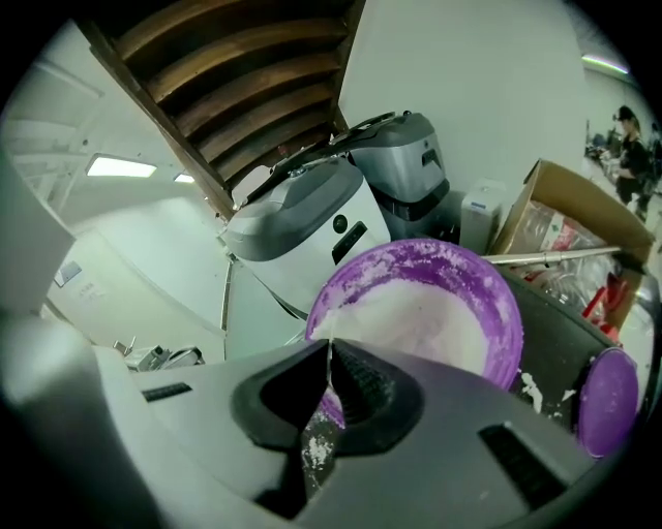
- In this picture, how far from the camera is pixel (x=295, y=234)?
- Depth: 37.1 cm.
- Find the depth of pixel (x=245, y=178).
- 50.4 cm, roughly.
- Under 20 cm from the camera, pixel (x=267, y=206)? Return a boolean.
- False
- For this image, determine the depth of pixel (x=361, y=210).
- Roughly 47.5 cm from the viewpoint.
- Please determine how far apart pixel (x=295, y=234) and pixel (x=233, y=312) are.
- Looks like 258.8 cm.
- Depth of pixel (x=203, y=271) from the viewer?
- Roughly 255.0 cm from the viewpoint.
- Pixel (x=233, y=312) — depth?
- About 226.1 cm.
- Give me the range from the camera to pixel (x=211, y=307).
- Close to 223.1 cm.
